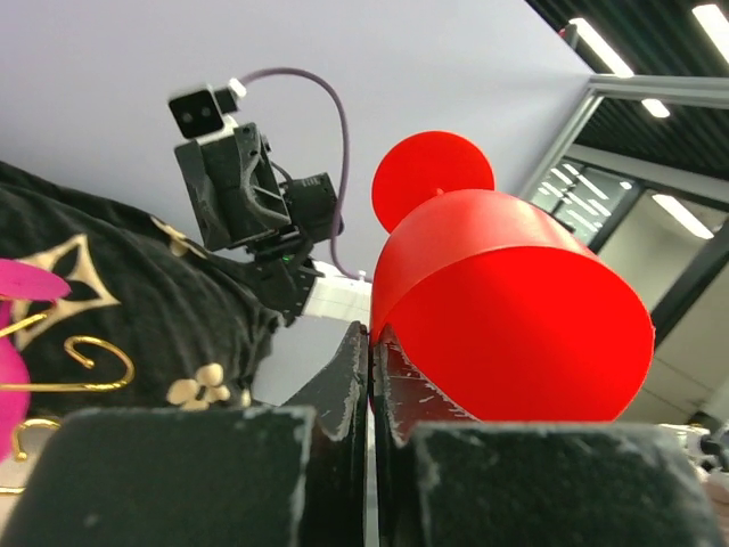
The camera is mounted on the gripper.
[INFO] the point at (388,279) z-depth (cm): 14.1
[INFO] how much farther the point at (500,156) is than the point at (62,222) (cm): 28.2
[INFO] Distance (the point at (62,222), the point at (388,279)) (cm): 62.9
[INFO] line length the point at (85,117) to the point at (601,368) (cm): 74.5
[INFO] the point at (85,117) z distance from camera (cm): 64.2
